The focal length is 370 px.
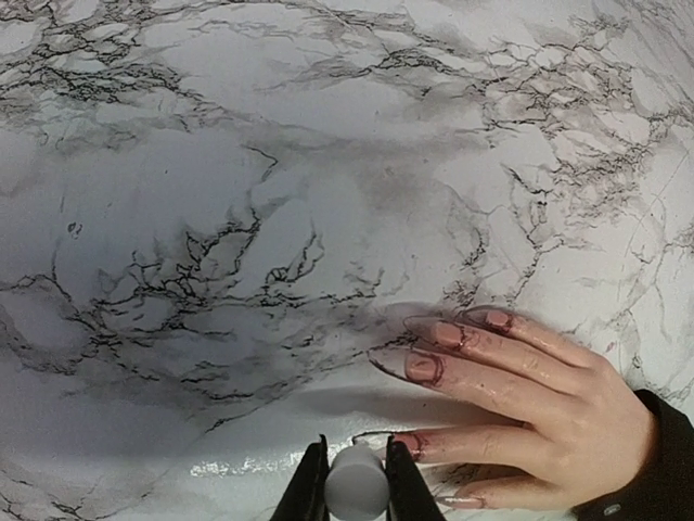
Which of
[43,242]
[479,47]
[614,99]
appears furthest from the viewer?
[614,99]

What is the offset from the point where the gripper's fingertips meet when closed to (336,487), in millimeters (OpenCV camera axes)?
(-5, -6, -24)

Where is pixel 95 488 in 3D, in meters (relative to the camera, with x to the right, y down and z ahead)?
(-0.117, 0.100, 0.116)

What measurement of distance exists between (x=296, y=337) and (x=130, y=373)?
7.2cm

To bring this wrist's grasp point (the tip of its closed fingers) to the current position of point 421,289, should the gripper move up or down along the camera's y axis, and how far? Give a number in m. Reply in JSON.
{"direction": "up", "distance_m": 0.044}

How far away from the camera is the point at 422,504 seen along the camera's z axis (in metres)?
0.060

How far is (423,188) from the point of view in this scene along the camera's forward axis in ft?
0.529

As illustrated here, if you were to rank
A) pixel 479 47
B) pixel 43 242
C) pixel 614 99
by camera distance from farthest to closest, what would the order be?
pixel 614 99 > pixel 479 47 > pixel 43 242

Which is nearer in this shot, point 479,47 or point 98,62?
point 98,62

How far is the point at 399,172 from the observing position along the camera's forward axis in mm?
159

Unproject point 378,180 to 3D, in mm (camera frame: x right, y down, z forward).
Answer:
(11, -38, 157)

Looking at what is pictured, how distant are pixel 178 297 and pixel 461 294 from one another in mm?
122

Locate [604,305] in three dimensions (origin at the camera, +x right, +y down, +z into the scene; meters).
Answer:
(0.150, 0.023, 0.184)

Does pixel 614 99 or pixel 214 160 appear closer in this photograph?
pixel 214 160

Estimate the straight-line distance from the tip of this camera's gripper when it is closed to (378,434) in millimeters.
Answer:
59

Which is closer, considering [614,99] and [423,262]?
[423,262]

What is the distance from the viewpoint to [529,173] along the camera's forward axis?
17.7 centimetres

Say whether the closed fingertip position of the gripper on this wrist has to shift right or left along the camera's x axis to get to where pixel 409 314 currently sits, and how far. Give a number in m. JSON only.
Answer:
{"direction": "right", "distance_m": 0.023}

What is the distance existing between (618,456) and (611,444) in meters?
0.013

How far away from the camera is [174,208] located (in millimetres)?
136

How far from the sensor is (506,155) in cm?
17.4

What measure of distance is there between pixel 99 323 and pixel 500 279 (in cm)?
18.1

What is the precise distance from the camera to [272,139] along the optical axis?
14.7 cm

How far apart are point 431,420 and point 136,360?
130 millimetres

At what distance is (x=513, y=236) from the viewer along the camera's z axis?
0.560 ft

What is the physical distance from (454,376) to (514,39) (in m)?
0.204

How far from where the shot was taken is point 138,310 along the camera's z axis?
13.0 cm
